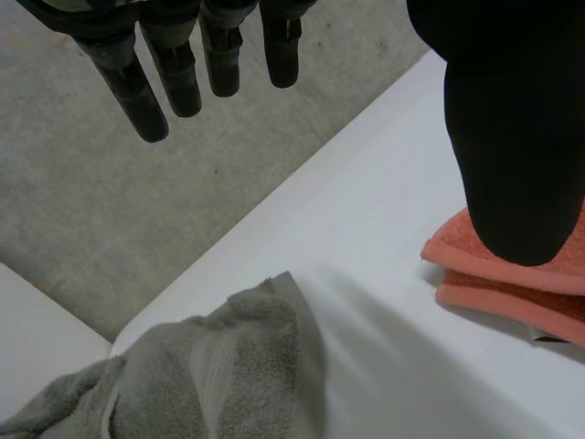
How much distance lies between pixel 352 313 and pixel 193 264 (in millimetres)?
460

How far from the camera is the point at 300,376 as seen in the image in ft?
0.85

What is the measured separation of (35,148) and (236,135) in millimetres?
324

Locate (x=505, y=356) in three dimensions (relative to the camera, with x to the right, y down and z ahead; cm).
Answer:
(11.3, 7.1, 19.0)

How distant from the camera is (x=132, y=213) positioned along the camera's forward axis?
0.64m

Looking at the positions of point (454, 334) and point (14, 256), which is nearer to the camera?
point (454, 334)

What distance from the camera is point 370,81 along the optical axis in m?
0.73

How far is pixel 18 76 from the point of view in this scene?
54.0 cm

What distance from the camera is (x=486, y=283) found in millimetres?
214

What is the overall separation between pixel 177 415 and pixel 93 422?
0.08 m

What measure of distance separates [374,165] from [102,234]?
47.6 cm

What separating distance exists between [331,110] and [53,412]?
634mm

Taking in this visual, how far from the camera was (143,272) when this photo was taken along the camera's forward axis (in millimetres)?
662

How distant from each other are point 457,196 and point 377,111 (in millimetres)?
391

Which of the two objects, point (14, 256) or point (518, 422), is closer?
point (518, 422)

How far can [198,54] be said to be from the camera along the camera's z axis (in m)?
0.61

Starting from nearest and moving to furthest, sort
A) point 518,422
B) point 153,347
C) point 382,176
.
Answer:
point 518,422 < point 153,347 < point 382,176

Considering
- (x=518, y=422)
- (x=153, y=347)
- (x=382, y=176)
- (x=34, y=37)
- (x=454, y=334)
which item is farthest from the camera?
(x=34, y=37)

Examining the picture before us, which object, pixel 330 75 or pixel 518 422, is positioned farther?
pixel 330 75

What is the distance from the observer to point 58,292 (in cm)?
62.2

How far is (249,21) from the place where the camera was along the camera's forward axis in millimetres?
630

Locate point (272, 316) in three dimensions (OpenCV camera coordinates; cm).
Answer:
(-1.8, 8.1, 30.8)

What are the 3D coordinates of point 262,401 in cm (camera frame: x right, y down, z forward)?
(-2.2, 12.9, 25.7)
